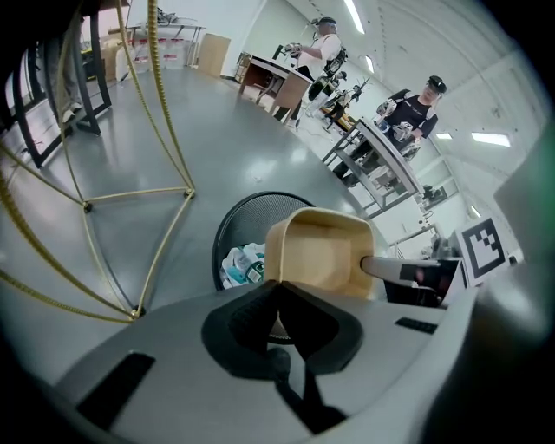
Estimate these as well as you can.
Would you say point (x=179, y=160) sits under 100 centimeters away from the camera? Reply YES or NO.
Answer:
YES
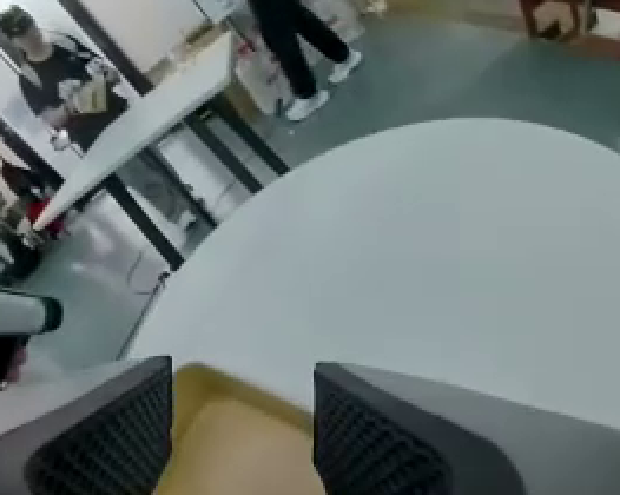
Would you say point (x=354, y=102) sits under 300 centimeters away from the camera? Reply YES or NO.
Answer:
YES
